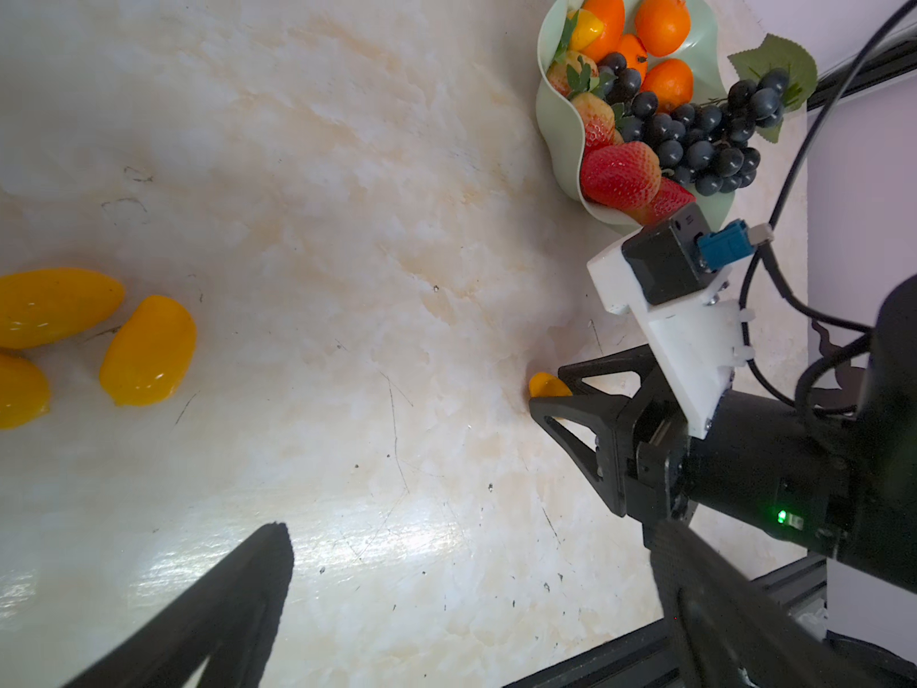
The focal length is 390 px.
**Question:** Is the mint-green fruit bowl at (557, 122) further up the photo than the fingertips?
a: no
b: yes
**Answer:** b

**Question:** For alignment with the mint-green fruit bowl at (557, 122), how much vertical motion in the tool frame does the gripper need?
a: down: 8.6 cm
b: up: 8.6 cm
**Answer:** b

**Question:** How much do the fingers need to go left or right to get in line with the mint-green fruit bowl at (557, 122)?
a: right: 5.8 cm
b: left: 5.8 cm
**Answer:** a

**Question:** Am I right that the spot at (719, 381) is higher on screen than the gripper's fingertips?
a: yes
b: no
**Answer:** a

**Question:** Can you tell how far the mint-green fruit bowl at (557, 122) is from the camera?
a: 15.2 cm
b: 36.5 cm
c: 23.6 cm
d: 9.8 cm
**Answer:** c

